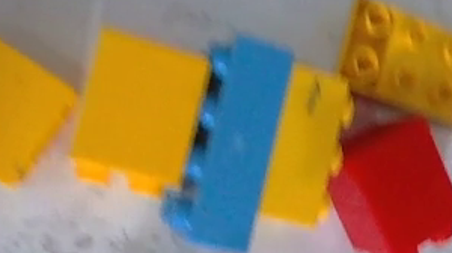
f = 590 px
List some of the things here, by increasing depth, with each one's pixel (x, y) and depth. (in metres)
yellow toy block: [143, 98], 0.165 m
blue toy block: [217, 201], 0.173 m
yellow toy block: [306, 152], 0.182 m

